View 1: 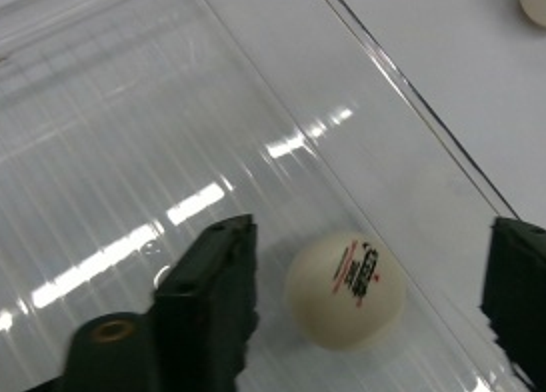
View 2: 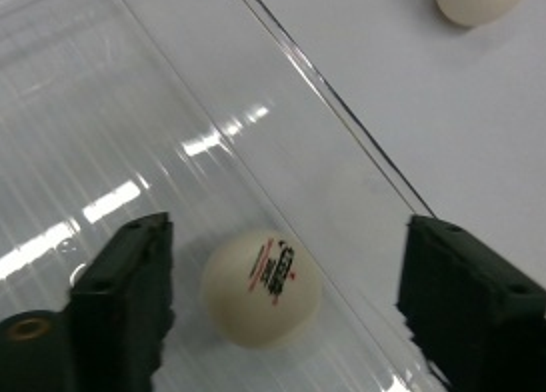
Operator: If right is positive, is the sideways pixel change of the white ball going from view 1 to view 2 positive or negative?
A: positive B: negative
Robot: B
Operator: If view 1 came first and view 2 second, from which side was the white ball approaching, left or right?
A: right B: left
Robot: A
